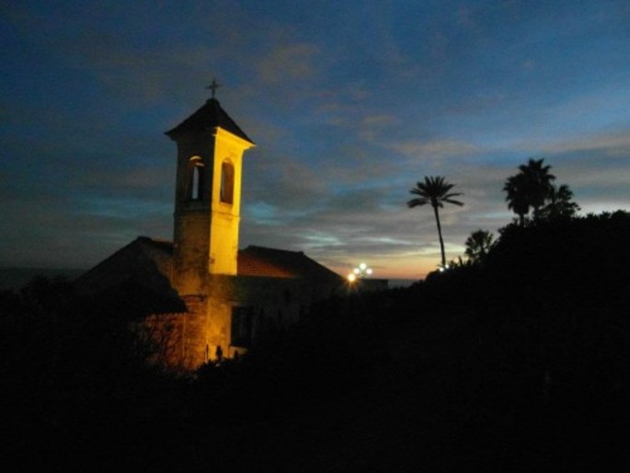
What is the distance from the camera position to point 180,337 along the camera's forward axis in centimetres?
1731

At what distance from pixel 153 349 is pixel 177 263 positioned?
46.9 ft

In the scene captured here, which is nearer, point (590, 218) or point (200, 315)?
point (590, 218)

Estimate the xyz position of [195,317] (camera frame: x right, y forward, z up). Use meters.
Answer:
(-5.05, 18.72, -3.40)

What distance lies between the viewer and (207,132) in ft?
64.1

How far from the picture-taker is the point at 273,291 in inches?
716

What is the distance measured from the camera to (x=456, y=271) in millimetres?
13703

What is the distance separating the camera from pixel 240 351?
17.8 metres

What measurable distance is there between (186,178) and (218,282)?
5.05 meters

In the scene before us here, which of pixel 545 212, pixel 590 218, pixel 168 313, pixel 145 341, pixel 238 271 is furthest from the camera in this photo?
pixel 545 212

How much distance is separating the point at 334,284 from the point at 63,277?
13454mm

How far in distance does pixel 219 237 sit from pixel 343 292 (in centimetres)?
619

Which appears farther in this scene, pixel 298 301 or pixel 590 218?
pixel 298 301

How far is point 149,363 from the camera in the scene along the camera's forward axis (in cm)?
575

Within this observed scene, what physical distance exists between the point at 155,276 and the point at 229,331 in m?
4.03

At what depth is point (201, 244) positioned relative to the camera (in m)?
19.0

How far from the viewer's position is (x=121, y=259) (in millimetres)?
18859

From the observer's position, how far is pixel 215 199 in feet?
63.2

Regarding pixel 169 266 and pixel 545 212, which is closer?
pixel 169 266

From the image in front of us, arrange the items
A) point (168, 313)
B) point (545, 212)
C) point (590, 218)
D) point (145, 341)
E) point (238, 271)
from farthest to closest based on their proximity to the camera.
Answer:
1. point (545, 212)
2. point (238, 271)
3. point (168, 313)
4. point (590, 218)
5. point (145, 341)

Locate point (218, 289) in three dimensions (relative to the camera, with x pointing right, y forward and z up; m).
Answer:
(-4.08, 18.72, -2.24)

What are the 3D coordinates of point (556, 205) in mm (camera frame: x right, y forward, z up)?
(21028, 38500, 2678)

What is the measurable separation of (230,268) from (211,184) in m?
3.82
